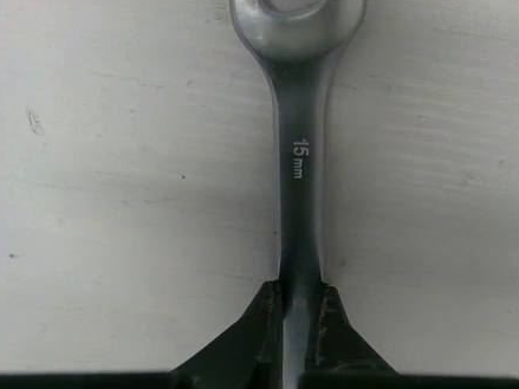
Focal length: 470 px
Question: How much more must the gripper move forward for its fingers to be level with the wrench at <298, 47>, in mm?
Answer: 23

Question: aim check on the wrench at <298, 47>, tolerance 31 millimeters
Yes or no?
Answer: no

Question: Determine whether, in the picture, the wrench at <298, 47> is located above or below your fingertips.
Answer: above

